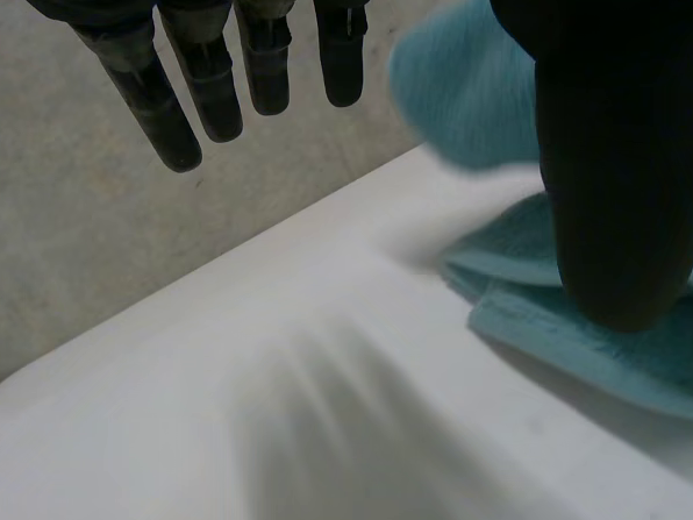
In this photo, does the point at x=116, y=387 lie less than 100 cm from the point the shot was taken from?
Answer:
Yes.
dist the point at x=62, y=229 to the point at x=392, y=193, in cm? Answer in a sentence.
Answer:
The distance of the point at x=62, y=229 from the point at x=392, y=193 is about 41.3 cm.
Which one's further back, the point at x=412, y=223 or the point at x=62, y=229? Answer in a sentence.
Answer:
Of the point at x=412, y=223 and the point at x=62, y=229, the one sitting further away is the point at x=62, y=229.
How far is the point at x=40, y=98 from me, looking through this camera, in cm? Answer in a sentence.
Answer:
The camera is separated from the point at x=40, y=98 by 52.6 cm.
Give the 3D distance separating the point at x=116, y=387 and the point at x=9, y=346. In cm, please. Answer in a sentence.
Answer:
distance from the point at x=116, y=387 to the point at x=9, y=346 is roughly 24.5 cm
